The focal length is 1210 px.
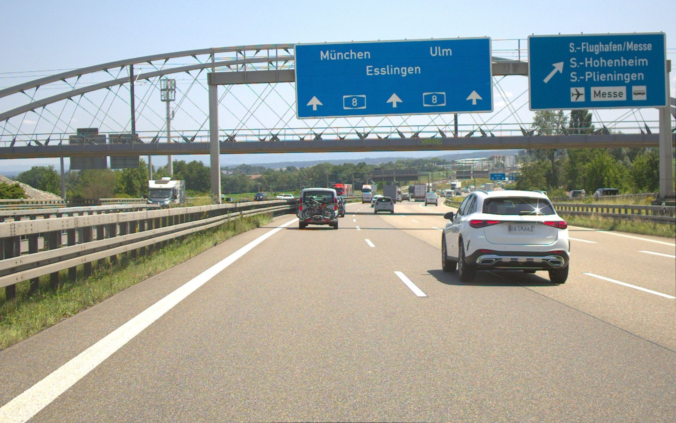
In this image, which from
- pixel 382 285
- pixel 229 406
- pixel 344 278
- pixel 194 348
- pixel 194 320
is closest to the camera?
pixel 229 406

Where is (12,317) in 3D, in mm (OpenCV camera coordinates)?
(-3998, 1347, 14935)

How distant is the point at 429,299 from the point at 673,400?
910cm

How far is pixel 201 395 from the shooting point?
931 centimetres

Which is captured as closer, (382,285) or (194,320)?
(194,320)

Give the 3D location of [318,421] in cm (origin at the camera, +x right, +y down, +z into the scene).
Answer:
(-12, 146, 829)

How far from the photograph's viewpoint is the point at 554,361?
37.8 ft

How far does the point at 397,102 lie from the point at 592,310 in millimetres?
40382

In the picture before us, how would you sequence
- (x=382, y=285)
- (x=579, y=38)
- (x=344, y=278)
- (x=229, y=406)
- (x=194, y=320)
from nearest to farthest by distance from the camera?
(x=229, y=406) → (x=194, y=320) → (x=382, y=285) → (x=344, y=278) → (x=579, y=38)

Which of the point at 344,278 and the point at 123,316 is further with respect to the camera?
the point at 344,278

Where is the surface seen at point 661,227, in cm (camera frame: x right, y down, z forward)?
(1363, 85, 5052)

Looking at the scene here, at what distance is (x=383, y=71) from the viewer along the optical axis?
56705mm

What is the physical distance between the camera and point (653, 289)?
820 inches

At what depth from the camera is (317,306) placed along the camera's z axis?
16832 mm

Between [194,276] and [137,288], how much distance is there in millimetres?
3389

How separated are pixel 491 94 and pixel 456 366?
1828 inches

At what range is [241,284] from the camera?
825 inches

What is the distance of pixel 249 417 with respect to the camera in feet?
27.5

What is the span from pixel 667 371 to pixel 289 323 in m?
5.15

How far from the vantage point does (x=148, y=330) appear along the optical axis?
45.0 feet

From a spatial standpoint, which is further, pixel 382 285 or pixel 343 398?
pixel 382 285

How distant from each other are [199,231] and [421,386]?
23828mm

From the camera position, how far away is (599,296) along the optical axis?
1925cm
